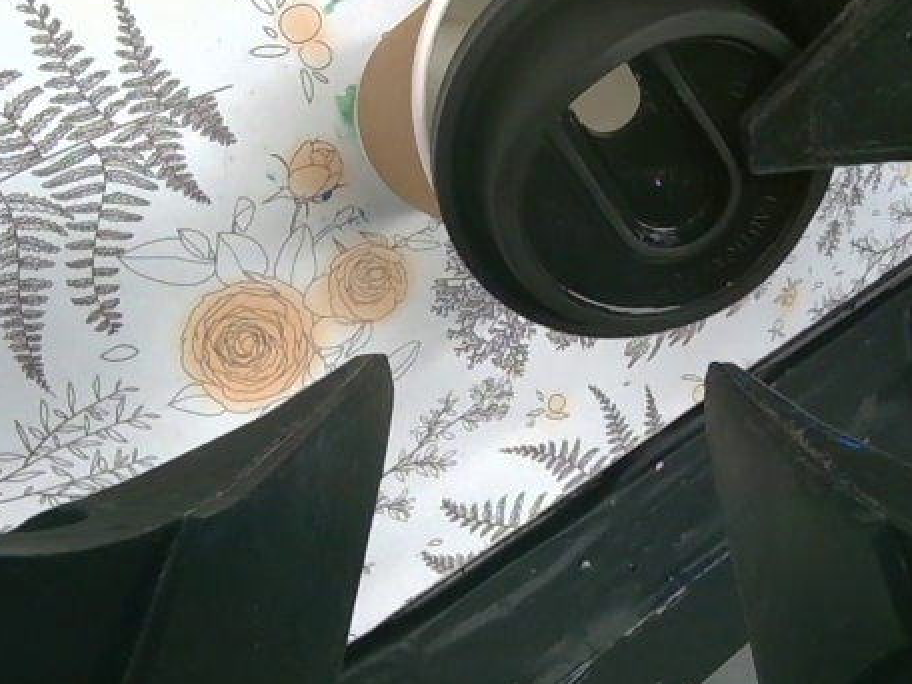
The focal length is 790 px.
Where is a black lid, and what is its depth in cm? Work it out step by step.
Position in the image: (633, 231)
Edge pixels: (432, 166), (743, 113)
Span in the image = √((743 - 432)² + (166 - 113)²) = 315 px
Real span ≈ 6.2 cm
Distance from the camera = focal length × real span / span in the image = 790 × 6.2 / 315 = 15.5 cm
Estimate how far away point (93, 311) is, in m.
0.22
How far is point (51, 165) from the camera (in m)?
0.21
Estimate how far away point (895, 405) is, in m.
0.42
